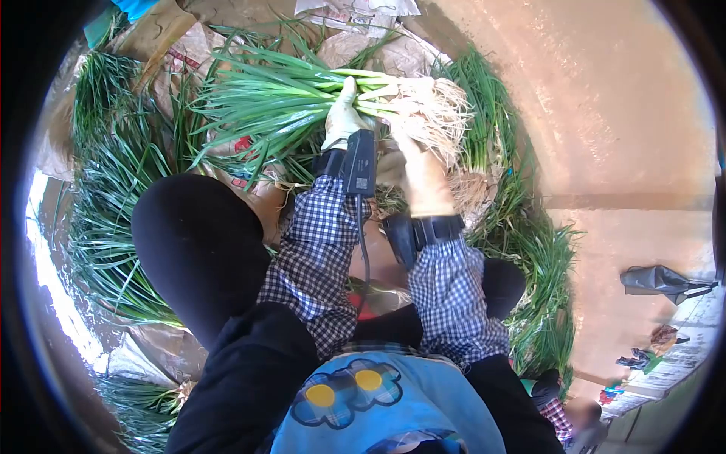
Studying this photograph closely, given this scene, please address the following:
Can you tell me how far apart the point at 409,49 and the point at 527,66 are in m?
0.558

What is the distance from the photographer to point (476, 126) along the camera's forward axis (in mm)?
714

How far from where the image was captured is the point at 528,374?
136.6 cm

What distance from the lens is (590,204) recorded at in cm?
92.5

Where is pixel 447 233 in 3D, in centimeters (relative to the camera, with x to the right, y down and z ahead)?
(8.5, 0.8, 27.5)

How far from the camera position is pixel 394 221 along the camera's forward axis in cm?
28.5

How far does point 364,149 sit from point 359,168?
0.065 feet

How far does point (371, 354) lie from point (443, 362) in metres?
0.080

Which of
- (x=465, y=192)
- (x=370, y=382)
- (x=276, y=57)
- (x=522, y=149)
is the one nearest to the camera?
(x=370, y=382)

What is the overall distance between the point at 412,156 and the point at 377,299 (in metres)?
0.527

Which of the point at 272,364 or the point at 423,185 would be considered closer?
the point at 272,364

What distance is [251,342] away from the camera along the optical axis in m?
0.162

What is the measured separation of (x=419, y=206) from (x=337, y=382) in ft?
0.712

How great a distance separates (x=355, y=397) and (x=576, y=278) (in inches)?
93.96

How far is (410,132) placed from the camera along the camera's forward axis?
0.272 m

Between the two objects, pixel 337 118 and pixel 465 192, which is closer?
pixel 337 118

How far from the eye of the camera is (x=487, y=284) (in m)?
0.439

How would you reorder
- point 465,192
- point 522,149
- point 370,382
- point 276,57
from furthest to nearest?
point 522,149
point 465,192
point 276,57
point 370,382

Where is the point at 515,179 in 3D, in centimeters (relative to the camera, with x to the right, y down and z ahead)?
(69.8, -24.3, 101.3)

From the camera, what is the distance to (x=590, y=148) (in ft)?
2.591

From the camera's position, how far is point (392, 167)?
0.308 m

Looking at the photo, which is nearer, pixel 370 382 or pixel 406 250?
pixel 370 382

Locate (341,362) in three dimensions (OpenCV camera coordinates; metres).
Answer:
(-0.033, 0.122, 0.182)
